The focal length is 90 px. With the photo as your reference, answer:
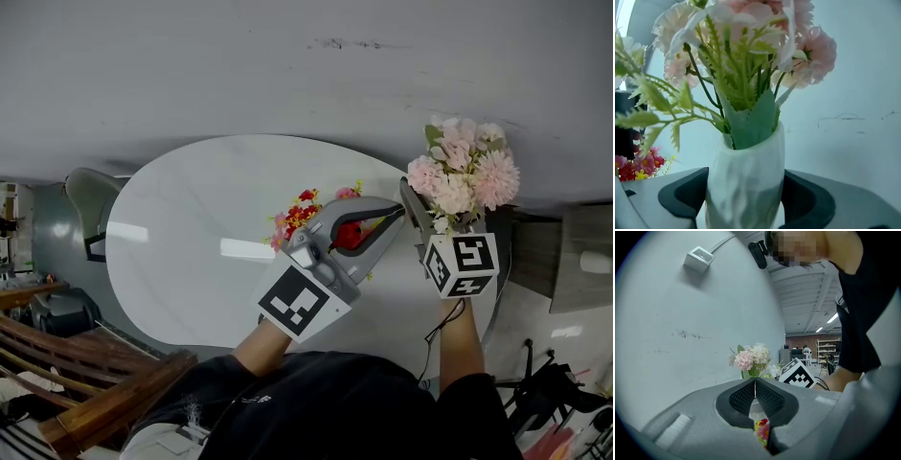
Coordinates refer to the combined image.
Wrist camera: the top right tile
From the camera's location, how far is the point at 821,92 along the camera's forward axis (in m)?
0.142

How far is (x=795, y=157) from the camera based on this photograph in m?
0.161

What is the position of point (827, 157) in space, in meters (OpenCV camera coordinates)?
(0.129, 0.074, 0.139)

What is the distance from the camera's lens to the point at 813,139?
0.490 feet

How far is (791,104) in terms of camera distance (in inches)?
6.36

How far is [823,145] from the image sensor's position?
0.467 feet

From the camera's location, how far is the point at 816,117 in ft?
0.483

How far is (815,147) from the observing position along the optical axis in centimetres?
14.8

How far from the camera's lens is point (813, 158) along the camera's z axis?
0.148 meters

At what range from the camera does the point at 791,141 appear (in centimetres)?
16.4
